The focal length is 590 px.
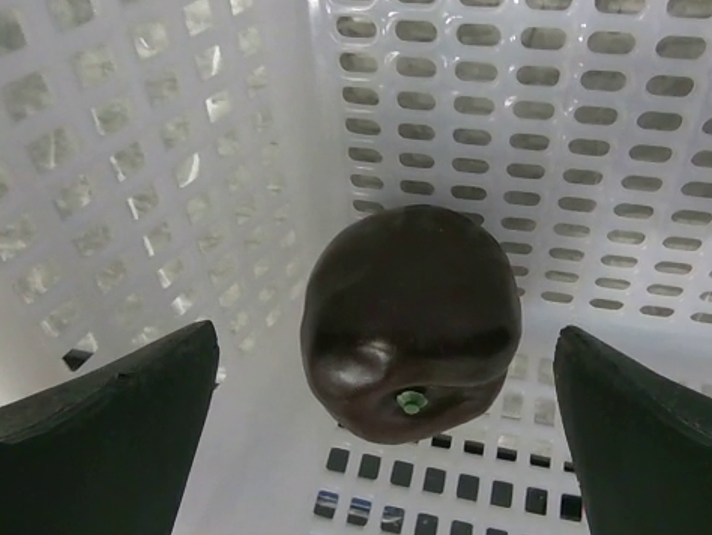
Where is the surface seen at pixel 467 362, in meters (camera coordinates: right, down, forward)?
(0.028, 0.024, 0.144)

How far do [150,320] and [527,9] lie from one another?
0.117m

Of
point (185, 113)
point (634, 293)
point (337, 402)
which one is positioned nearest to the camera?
point (185, 113)

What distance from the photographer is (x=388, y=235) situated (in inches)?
6.21

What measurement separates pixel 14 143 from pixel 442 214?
0.103 m

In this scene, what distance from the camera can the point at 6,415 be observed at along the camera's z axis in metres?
0.090

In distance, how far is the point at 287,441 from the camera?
0.638 ft

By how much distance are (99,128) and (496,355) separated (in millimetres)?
103

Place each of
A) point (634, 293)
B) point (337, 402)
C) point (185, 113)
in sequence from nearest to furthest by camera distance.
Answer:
point (185, 113)
point (337, 402)
point (634, 293)

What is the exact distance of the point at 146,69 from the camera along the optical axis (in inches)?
4.84

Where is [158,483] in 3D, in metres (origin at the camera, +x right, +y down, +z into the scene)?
(-0.038, 0.042, 0.117)

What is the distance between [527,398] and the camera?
19.5 centimetres

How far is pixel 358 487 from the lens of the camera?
7.32 inches

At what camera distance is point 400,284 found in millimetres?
148

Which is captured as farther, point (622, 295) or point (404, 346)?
point (622, 295)

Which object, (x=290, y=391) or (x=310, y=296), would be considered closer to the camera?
(x=310, y=296)

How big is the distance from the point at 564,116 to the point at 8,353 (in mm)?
137

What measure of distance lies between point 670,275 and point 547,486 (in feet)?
0.248

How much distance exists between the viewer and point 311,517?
182 mm

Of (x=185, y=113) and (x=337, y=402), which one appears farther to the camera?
(x=337, y=402)

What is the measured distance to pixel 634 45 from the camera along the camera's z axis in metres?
0.134

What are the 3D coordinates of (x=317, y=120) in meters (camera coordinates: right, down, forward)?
(-0.011, -0.042, 0.171)

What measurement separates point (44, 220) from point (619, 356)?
11.3cm
